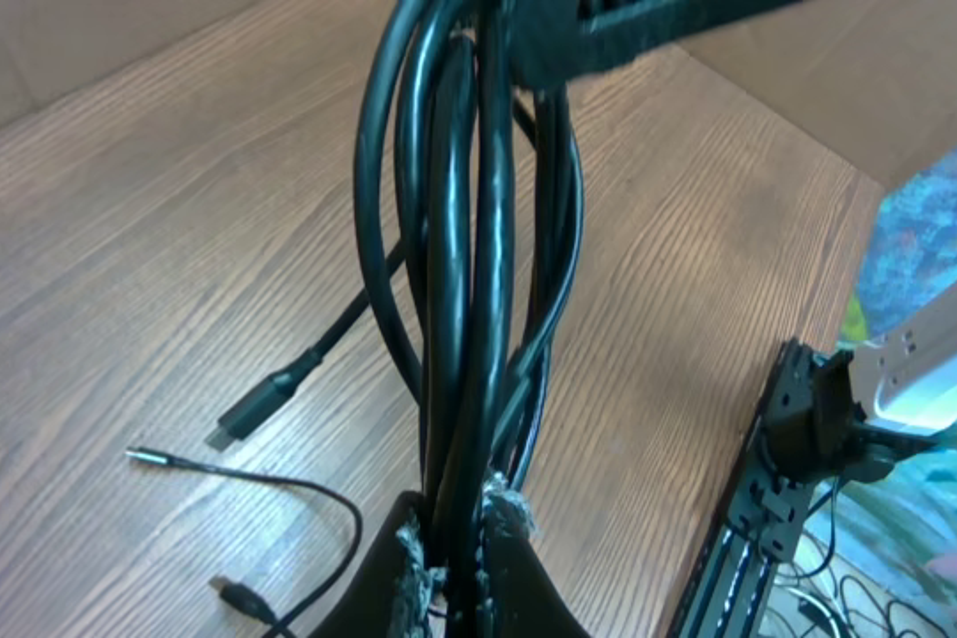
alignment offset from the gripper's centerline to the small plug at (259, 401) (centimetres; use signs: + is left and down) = [16.3, 18.8]
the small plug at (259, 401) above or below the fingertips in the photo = above
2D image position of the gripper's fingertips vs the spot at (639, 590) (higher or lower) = higher
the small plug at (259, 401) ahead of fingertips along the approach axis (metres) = 0.312
